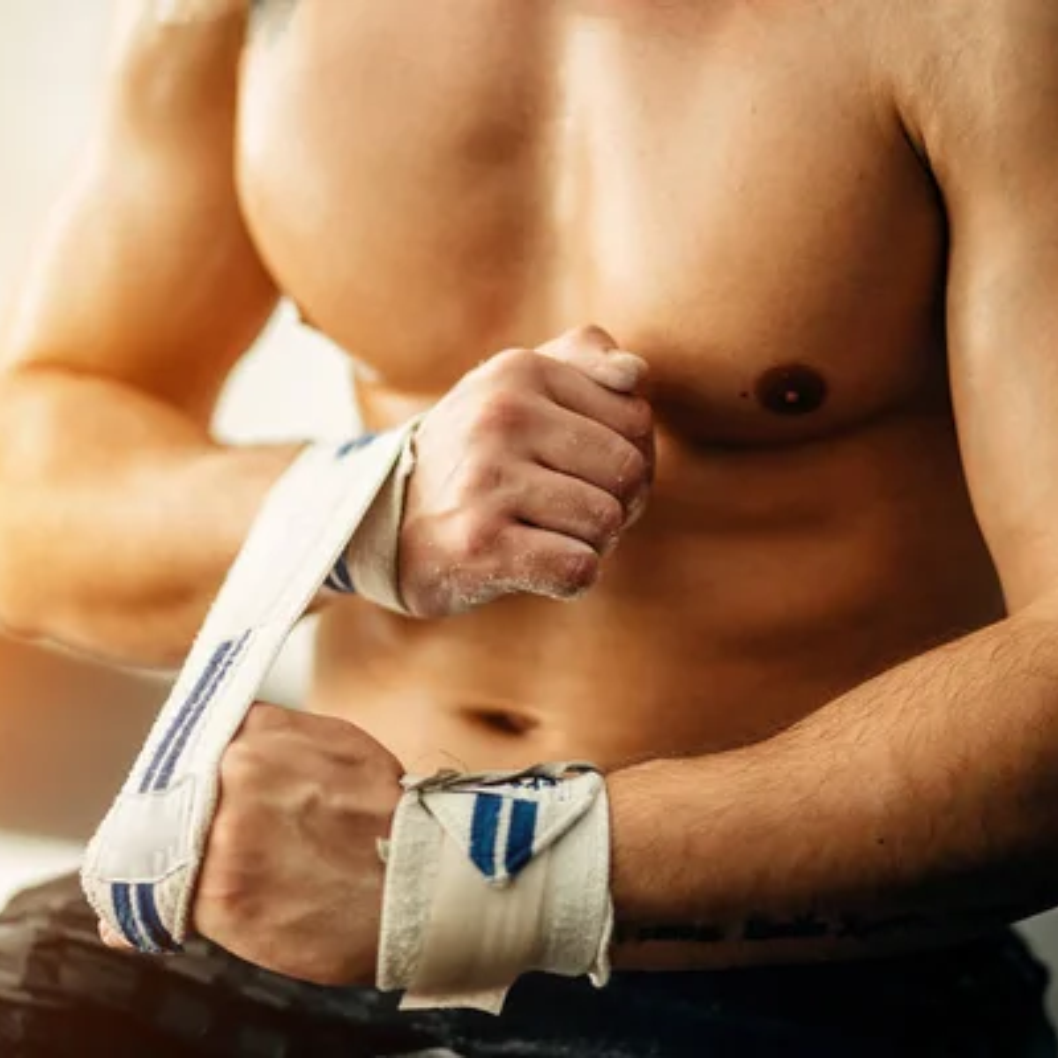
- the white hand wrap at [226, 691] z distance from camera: 102.9 centimetres
